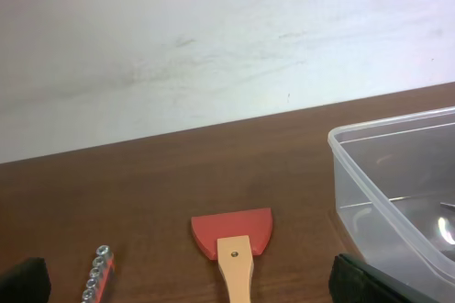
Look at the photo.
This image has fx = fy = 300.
Input: Align with the orange-bladed scraper located at 232,233: left or right?
Output: right
Input: Is the container located at 409,157 left or right of the robot hand?
Output: right
Input: How far is the orange-bladed scraper located at 232,233 in front of your fingers, counting only the direction they point (mm)? A rough figure will do.
Output: approximately 194 mm
Input: If the end effector travels 400 mm straight along where it's pointed, does it stop short of the container located at 409,157? (yes/no)
Output: no
